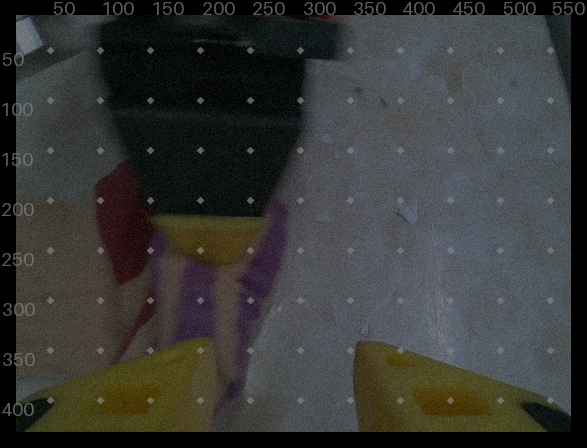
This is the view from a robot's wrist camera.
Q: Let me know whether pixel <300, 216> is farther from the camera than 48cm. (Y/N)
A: N.
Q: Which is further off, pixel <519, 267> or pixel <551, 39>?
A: Pixel <551, 39>.
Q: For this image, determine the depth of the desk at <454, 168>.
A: 21.9cm.
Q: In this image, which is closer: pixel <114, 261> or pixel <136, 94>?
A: Pixel <136, 94>.
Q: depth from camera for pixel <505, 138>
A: 23.1cm.
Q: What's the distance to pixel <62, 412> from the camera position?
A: 6.0cm.
